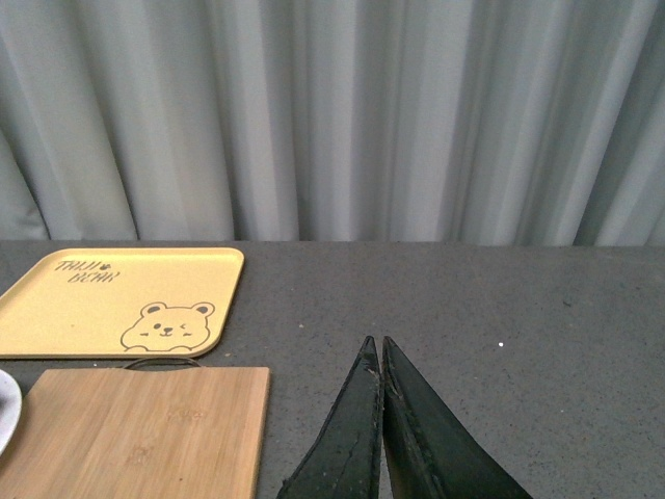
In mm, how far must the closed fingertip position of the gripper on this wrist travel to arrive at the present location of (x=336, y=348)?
395

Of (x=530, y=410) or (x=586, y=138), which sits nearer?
(x=530, y=410)

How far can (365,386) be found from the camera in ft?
0.262

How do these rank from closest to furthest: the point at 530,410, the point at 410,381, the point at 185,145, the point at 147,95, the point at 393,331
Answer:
1. the point at 410,381
2. the point at 530,410
3. the point at 393,331
4. the point at 147,95
5. the point at 185,145

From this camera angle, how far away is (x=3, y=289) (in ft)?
1.932

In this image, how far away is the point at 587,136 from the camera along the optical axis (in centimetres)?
59.6

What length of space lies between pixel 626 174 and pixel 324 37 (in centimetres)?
50.0

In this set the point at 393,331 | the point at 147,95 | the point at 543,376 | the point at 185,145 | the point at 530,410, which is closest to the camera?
the point at 530,410

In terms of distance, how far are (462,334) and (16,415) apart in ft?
1.539

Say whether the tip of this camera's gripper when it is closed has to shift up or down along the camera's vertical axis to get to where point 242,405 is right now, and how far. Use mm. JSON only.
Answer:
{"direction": "down", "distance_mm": 120}

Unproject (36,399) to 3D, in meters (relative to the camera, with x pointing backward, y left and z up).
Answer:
(-0.404, 0.292, -0.143)

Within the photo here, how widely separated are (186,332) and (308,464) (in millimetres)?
484

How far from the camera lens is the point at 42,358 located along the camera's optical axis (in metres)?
0.476

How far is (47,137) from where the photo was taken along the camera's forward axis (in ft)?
1.918

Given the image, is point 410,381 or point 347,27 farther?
point 347,27

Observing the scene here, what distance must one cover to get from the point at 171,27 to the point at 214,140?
0.159 metres

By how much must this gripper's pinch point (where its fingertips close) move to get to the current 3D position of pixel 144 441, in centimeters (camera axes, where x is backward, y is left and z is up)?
(-26.4, 17.5, -14.3)

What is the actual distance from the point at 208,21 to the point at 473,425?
0.585 metres

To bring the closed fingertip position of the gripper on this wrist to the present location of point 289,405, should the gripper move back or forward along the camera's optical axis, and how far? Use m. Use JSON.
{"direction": "forward", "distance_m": 0.316}

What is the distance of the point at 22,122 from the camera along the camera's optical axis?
60.0 cm

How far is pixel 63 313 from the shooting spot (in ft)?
1.779

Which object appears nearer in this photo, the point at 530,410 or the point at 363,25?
the point at 530,410

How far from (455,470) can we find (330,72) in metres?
0.593

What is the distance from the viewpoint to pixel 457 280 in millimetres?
606

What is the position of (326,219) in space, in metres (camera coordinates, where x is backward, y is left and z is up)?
(-0.713, 0.011, 0.060)

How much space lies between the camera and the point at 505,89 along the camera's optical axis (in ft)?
1.938

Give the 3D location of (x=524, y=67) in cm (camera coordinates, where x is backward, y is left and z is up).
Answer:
(-56.3, -26.2, 25.7)
